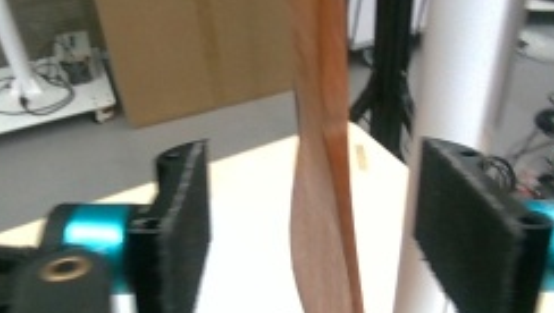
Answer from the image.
### Guess how far the surface at (x=12, y=105) is from the lens. Use a full sentence.
The surface at (x=12, y=105) sits 2.1 meters from the camera.

### Range to the surface at (x=398, y=227)? Use a full sentence.
The camera is separated from the surface at (x=398, y=227) by 0.6 meters.

### the depth at the surface at (x=89, y=78)? Use a full sentence.
The surface at (x=89, y=78) lies at roughly 2.2 meters from the camera.

### what is distance of the surface at (x=19, y=73) to the camera
Use a full sentence.
The camera sees the surface at (x=19, y=73) at a depth of 2.0 meters.

### Which is nearer in depth, the surface at (x=482, y=264) or the surface at (x=182, y=134)? Use a full sentence.
Depth-wise, of the surface at (x=482, y=264) and the surface at (x=182, y=134), the nearer is the surface at (x=482, y=264).

### how far away is the surface at (x=371, y=295) from the camera in this shot
Use a full sentence.
Measured from the camera, the surface at (x=371, y=295) is 0.5 meters away.

### Report the point-to-point distance between the surface at (x=482, y=264) and the surface at (x=12, y=105). Use a full sentence.
The 3D distance between the surface at (x=482, y=264) and the surface at (x=12, y=105) comes to 2.3 meters.

